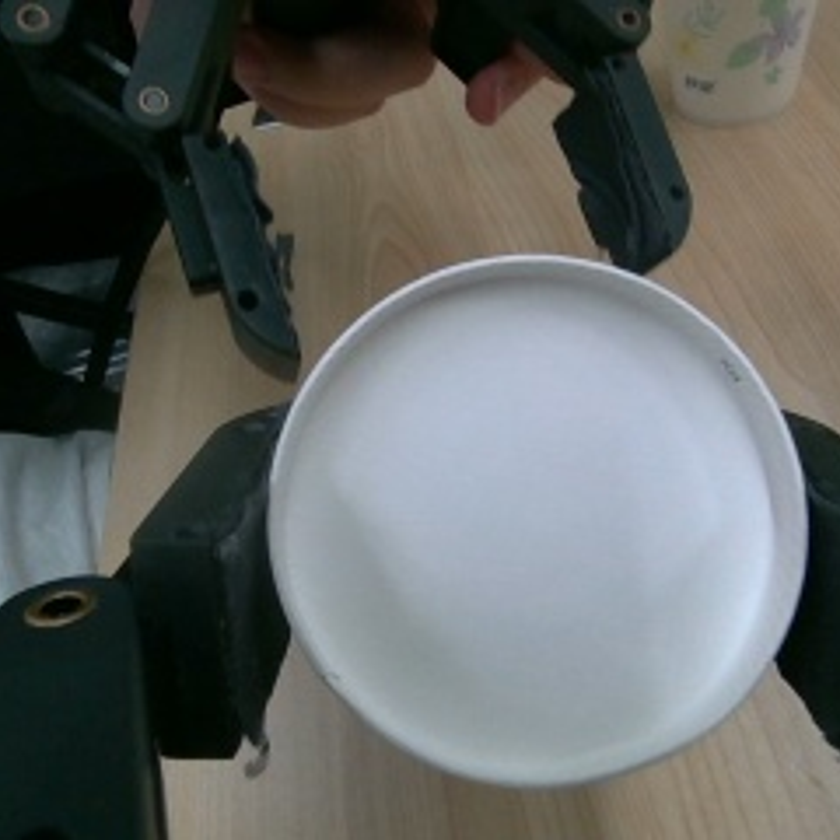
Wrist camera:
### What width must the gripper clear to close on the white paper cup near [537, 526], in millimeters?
53 mm

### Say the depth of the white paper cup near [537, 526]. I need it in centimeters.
7.9 cm

